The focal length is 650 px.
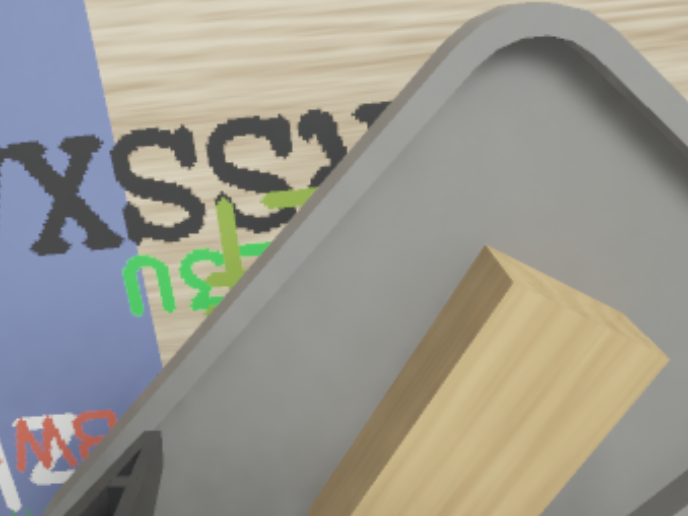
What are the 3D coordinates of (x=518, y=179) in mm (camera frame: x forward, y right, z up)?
(138, 36, 16)

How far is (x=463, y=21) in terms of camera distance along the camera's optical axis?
0.128m

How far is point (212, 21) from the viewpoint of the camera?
0.124m

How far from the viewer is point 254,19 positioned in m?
0.124

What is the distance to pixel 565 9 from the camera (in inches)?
4.65

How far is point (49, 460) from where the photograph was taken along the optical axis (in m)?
0.161

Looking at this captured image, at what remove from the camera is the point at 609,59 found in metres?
0.122

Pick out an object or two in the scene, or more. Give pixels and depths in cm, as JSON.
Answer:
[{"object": "block", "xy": [475, 437], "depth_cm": 13.8}, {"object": "tray", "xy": [366, 299], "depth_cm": 14.6}]

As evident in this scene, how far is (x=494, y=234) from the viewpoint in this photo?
0.467 feet

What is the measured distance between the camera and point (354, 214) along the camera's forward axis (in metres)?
0.138
